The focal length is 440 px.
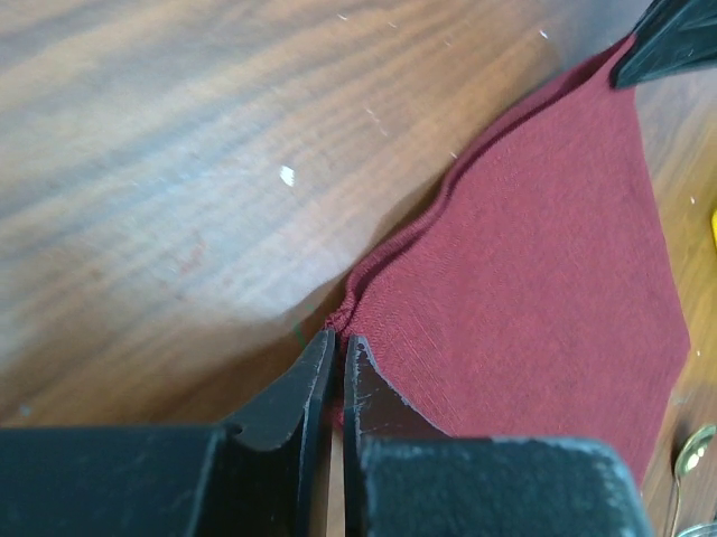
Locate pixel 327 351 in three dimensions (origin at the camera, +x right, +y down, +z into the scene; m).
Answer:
(-0.011, 0.023, 0.124)

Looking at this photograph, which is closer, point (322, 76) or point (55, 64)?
point (55, 64)

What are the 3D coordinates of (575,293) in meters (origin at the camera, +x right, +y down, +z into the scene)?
(0.124, 0.013, 0.256)

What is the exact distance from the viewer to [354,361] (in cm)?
11.6

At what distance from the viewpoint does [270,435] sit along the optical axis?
6.9 centimetres

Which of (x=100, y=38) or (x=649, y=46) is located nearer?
(x=100, y=38)

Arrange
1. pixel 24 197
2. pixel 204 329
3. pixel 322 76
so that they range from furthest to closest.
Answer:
pixel 322 76 → pixel 204 329 → pixel 24 197

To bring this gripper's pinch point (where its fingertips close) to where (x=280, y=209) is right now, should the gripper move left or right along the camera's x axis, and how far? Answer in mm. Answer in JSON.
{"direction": "left", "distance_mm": 22}

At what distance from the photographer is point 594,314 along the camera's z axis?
0.27 metres

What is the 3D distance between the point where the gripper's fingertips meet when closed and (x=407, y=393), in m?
0.05

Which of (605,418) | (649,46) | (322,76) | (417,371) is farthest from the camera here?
(605,418)

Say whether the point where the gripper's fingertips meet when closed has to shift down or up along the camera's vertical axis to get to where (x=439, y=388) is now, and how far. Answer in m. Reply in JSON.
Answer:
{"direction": "down", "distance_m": 0.028}

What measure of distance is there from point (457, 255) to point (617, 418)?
0.17 metres

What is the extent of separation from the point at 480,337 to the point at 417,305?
0.05 m

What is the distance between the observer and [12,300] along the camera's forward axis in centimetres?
11.2

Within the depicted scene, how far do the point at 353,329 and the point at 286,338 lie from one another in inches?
1.01

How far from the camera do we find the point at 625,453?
28.0cm

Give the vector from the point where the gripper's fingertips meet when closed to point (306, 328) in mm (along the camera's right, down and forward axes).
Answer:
(-14, -4, 14)

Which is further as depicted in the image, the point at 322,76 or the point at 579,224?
the point at 579,224

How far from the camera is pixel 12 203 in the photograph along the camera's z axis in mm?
112

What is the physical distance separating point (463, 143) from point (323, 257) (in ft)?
0.32

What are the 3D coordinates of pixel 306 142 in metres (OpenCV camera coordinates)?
(-0.022, -0.048, 0.162)

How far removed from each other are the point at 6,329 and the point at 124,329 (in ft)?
0.09

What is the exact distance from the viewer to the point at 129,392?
128 millimetres

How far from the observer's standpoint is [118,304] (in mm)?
126

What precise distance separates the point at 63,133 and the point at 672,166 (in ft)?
1.39

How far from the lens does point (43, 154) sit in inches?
4.56
